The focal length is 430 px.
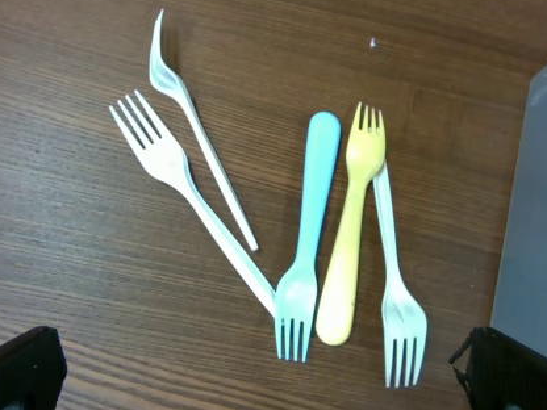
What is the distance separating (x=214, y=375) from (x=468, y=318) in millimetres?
164

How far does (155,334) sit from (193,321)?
0.076 feet

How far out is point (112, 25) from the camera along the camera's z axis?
288mm

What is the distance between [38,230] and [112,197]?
0.154 ft

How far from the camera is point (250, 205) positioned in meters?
0.274

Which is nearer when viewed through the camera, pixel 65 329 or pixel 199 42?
pixel 65 329

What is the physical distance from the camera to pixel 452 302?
277 mm

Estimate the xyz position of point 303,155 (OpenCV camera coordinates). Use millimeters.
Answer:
(20, -33, 285)

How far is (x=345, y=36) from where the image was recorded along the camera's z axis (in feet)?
1.008

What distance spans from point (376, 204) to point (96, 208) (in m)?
0.178

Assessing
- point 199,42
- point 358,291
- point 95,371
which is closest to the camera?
point 95,371

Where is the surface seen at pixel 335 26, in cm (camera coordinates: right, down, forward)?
(4.5, -13.0, 30.8)

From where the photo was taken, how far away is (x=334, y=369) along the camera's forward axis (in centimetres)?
26.0

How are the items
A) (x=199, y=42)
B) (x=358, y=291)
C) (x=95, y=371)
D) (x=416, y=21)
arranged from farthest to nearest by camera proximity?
(x=416, y=21) → (x=199, y=42) → (x=358, y=291) → (x=95, y=371)

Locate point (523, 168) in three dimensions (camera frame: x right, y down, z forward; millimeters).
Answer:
(174, -25, 297)

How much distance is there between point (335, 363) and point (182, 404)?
0.093 metres

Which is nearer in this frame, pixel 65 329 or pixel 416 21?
pixel 65 329

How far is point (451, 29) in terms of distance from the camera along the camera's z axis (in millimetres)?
319

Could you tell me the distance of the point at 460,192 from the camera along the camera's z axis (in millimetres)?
293

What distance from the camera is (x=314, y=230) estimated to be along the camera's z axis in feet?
0.890

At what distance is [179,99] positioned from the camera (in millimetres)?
280

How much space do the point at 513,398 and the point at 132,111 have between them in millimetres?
259
